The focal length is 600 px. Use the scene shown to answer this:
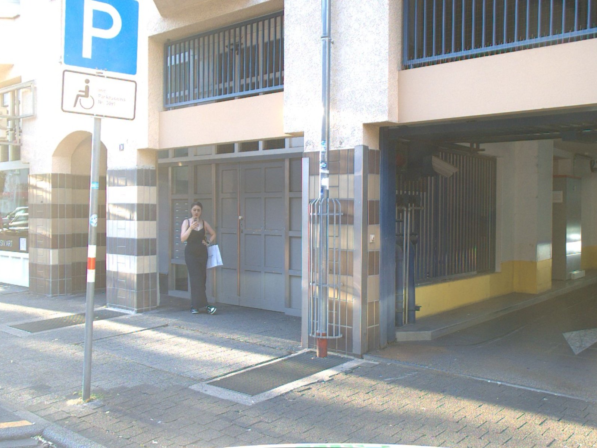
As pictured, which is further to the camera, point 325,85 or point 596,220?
point 596,220

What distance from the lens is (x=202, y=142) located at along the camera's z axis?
8069mm

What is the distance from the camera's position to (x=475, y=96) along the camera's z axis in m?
5.51

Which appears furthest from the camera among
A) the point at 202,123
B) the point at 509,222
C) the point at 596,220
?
the point at 596,220

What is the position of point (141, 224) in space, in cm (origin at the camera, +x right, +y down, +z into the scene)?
(-229, 2, 885)

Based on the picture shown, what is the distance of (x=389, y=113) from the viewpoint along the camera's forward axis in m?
5.93

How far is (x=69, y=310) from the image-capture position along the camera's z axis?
30.3 ft

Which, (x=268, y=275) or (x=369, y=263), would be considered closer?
(x=369, y=263)

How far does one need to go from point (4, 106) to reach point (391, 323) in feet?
31.7

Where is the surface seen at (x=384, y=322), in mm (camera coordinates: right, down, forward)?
(913, 1001, 6405)

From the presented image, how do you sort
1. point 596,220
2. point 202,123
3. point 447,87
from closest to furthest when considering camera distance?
1. point 447,87
2. point 202,123
3. point 596,220

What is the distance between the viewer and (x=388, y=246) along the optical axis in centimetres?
642

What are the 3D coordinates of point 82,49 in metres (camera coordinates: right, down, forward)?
(-1.65, -1.28, 4.64)

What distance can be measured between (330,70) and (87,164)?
638 cm

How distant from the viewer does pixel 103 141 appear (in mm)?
9283

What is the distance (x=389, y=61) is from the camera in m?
5.94

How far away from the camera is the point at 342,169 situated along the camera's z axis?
248 inches

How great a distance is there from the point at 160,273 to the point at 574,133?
7.34m

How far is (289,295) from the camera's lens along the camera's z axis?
28.6ft

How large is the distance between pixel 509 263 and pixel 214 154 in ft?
16.7

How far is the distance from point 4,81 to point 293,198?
6.54 metres

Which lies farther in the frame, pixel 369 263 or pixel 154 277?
pixel 154 277

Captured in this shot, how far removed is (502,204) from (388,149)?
3.92 metres
